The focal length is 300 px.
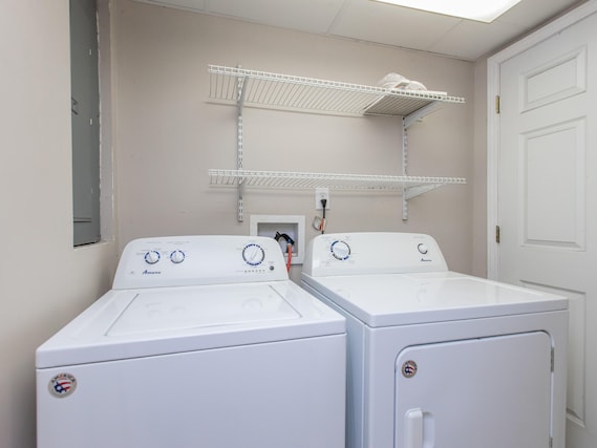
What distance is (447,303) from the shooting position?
2.97 feet

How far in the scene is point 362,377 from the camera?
0.81 m

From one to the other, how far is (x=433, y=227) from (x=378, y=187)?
45 centimetres

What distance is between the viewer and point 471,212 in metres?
1.94

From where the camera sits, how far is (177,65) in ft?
4.73

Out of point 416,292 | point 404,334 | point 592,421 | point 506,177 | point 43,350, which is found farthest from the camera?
point 506,177

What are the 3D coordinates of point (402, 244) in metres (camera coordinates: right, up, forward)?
(0.51, -0.10, 1.48)

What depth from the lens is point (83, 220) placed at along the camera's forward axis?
3.58 feet

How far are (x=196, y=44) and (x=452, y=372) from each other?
68.4 inches

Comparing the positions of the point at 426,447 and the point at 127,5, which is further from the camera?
the point at 127,5

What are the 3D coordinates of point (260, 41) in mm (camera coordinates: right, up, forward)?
(-200, 962, 1551)

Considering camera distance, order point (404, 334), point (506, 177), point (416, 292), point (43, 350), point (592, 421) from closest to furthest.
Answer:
point (43, 350) → point (404, 334) → point (416, 292) → point (592, 421) → point (506, 177)

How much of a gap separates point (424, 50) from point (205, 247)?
175cm

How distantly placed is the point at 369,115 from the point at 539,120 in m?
0.86

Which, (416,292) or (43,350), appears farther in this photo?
(416,292)

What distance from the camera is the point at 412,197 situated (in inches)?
71.3

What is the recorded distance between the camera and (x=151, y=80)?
4.63ft

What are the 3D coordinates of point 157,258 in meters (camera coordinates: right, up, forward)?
(-0.54, -0.13, 1.12)

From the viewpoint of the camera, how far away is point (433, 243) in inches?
60.4

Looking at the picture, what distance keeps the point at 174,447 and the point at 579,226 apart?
182cm

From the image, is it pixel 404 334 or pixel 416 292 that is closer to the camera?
pixel 404 334

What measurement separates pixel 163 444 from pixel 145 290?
567 mm

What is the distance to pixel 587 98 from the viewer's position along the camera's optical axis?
4.49 feet
